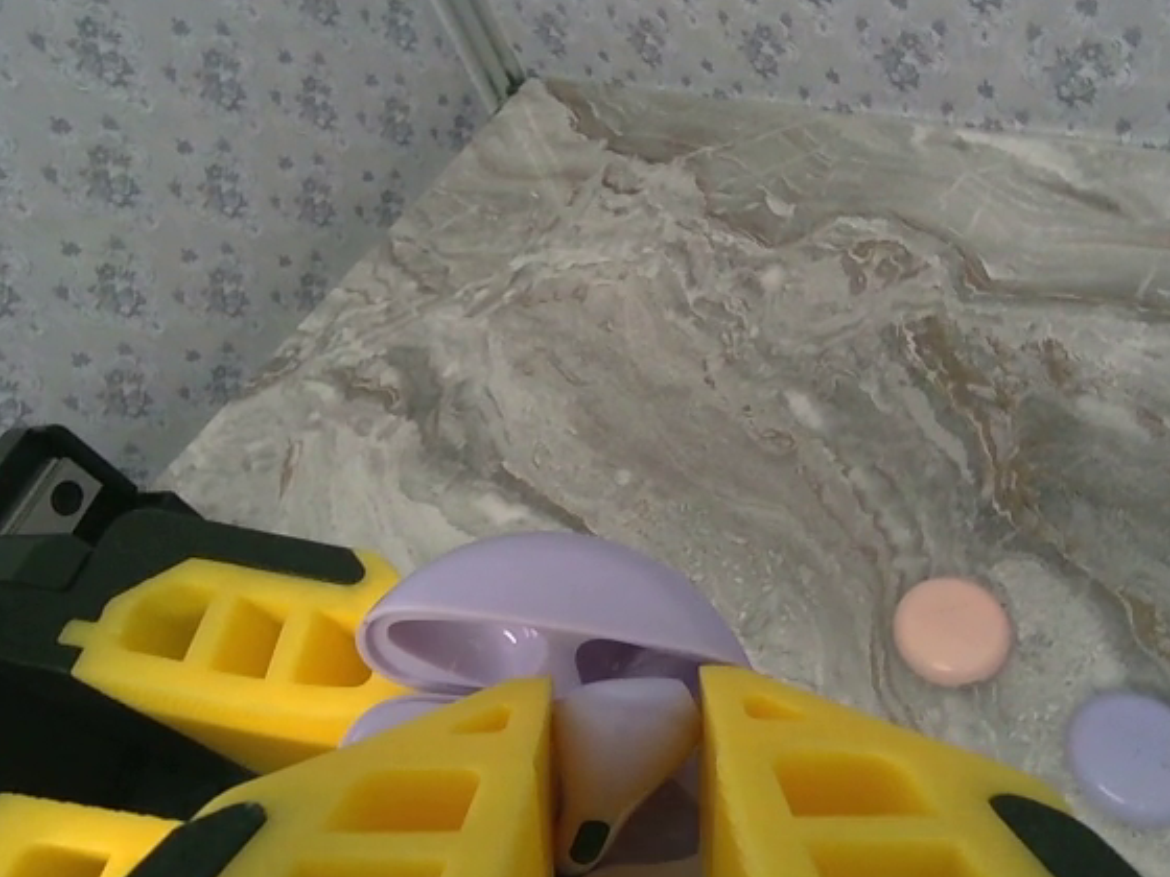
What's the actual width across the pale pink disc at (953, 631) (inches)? 2.0 inches
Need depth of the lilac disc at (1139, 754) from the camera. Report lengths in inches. 12.4 inches
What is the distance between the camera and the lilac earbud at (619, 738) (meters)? 0.082 meters
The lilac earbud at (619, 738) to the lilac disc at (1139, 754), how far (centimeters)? 32.5 centimeters
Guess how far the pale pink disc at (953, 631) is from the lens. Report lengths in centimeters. 36.5 centimeters
